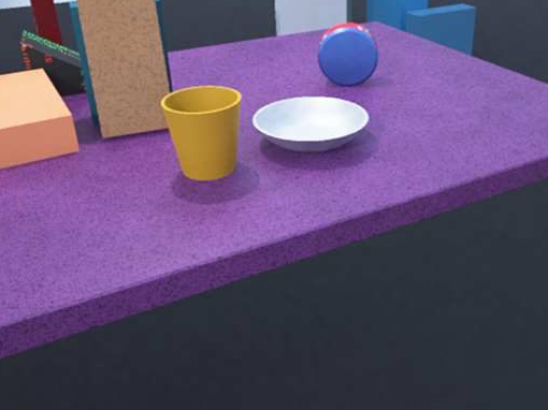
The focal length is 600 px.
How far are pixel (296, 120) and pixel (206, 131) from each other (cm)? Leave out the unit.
17
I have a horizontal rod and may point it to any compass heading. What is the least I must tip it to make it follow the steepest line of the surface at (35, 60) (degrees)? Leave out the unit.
90
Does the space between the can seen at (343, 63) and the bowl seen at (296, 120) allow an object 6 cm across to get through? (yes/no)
yes
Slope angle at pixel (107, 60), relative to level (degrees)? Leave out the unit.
75
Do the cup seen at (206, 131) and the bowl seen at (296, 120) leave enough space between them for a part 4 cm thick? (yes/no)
no
